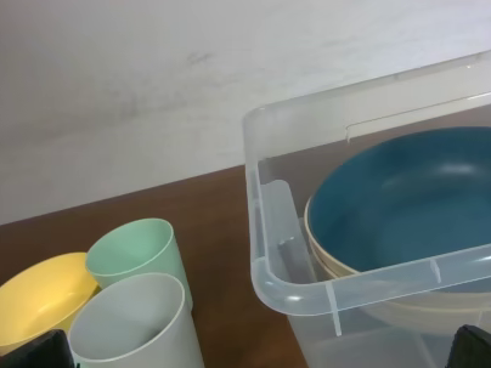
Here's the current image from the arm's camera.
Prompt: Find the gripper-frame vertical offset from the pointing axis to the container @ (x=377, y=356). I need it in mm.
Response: Down: 84 mm

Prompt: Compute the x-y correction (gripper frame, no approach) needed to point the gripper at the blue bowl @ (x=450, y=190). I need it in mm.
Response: Right: 171 mm / down: 72 mm

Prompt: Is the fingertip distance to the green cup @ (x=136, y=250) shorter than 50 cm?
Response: Yes

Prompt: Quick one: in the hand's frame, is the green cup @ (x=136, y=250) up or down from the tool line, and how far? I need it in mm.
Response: Down: 121 mm

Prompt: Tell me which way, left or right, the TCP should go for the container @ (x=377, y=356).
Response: Right

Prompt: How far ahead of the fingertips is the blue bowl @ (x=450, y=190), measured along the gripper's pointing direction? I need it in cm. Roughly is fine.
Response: 27 cm

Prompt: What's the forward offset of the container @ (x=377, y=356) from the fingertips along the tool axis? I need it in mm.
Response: 77 mm

